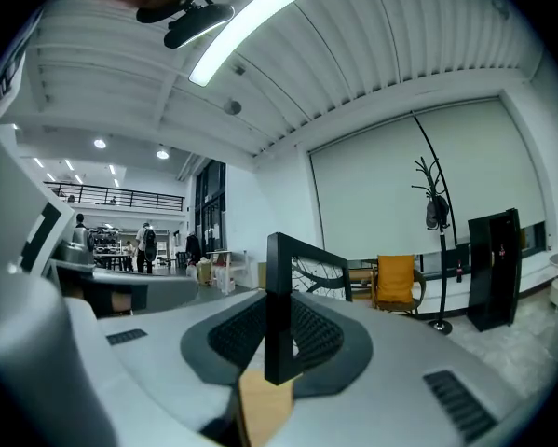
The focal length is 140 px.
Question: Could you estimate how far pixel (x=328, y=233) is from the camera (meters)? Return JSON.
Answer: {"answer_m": 2.04}

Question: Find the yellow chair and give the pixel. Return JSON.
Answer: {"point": [395, 278]}

